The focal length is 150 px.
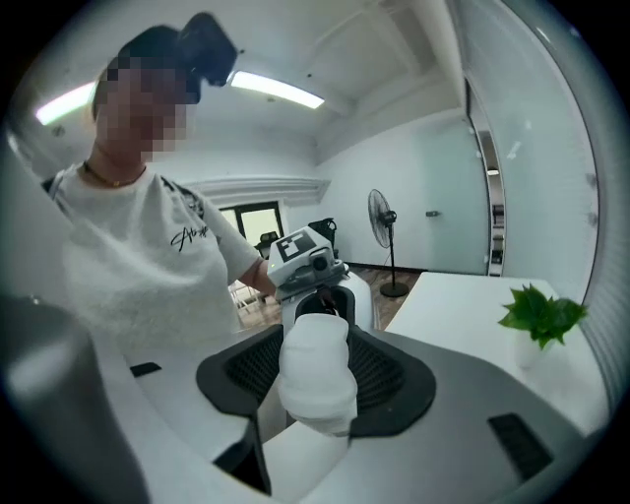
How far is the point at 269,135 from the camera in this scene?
2471 mm

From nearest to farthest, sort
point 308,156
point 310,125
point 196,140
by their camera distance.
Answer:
point 196,140 → point 310,125 → point 308,156

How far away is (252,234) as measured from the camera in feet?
9.263

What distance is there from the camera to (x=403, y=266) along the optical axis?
2351mm

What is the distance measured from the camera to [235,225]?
8.584 ft

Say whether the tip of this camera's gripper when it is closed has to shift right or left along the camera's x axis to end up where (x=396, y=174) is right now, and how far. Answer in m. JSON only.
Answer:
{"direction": "right", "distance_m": 1.244}

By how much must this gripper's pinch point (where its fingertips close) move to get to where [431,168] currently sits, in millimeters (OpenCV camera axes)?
(1592, -1216, 1496)

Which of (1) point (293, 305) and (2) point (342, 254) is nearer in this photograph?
(1) point (293, 305)

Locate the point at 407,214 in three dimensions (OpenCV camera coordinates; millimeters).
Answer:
(1396, -603, 2072)

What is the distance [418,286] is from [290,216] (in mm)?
2859

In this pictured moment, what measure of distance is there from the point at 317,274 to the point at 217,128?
3.253 meters

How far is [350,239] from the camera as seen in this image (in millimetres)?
3090

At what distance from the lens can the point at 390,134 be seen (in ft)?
6.097

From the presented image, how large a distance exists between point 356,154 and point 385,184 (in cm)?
83.4

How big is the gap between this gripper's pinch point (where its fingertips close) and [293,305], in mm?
68

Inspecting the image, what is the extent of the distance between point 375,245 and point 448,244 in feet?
4.023

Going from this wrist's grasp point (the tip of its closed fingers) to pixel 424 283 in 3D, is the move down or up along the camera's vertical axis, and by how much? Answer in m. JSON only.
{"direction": "down", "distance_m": 0.078}

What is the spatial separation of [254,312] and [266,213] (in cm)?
195.9

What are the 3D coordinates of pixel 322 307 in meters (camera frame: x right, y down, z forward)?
(0.007, 0.068, 0.181)

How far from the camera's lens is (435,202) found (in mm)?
1704

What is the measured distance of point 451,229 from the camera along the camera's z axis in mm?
1638

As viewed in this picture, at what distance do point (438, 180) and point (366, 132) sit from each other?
1.479 meters

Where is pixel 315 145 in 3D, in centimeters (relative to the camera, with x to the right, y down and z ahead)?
(-2.8, -256.8, 311.0)

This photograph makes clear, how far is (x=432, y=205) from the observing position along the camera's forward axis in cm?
174.8

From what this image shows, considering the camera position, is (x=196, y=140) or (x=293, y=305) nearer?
(x=293, y=305)

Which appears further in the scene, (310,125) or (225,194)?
(310,125)

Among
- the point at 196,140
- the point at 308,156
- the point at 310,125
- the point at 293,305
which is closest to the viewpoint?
the point at 293,305
